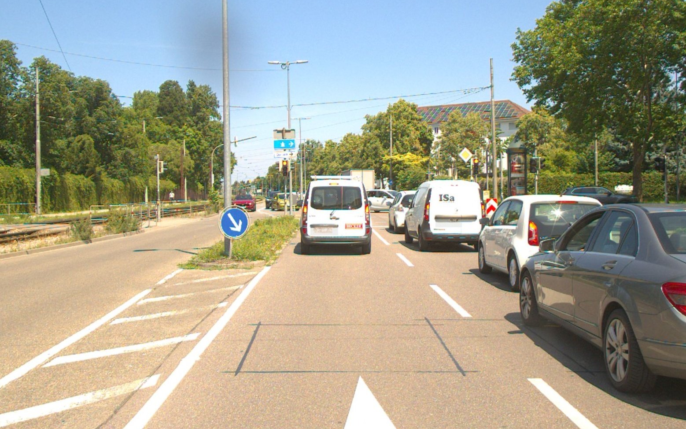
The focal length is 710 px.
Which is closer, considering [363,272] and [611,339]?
[611,339]

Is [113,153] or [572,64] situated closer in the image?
[572,64]

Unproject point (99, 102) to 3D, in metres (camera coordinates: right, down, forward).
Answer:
(-27.19, -11.95, 79.16)

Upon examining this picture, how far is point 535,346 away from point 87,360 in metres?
4.28

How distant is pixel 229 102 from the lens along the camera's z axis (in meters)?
15.3

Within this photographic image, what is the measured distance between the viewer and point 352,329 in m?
7.98

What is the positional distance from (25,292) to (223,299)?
3.55m

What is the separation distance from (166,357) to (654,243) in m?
4.35

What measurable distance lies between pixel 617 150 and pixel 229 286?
67100mm

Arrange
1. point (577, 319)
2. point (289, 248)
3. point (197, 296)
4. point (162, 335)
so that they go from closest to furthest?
point (577, 319) → point (162, 335) → point (197, 296) → point (289, 248)

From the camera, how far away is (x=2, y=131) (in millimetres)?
55688

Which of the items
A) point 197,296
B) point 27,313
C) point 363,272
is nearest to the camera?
point 27,313

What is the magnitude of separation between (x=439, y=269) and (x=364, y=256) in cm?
281

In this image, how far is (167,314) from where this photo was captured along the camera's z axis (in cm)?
902

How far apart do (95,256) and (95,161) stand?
52569 millimetres

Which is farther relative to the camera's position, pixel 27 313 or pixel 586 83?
pixel 586 83

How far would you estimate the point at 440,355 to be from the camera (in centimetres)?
671

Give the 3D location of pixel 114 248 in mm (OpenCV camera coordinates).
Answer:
(-6630, 936, 20720)

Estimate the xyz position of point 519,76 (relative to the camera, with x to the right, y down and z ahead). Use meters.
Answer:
(13.24, -9.85, 52.93)

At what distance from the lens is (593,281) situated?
6.33 meters

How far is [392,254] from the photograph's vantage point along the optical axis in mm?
17159

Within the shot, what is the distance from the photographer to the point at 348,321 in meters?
8.48

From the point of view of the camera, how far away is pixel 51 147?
182 feet
